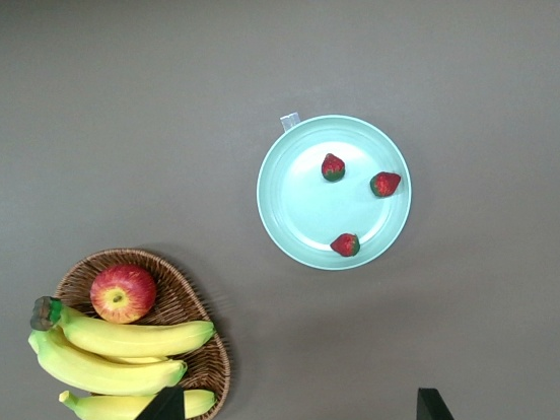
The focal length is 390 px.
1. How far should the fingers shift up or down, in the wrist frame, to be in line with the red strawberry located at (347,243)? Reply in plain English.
Target offset 3.7 cm up.
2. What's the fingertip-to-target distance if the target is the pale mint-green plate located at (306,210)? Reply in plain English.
The fingertips are 37.9 cm from the pale mint-green plate.
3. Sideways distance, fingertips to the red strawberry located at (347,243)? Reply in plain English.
Roughly 3.7 cm to the right.
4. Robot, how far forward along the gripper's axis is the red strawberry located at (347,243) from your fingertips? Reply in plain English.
35.3 cm more.
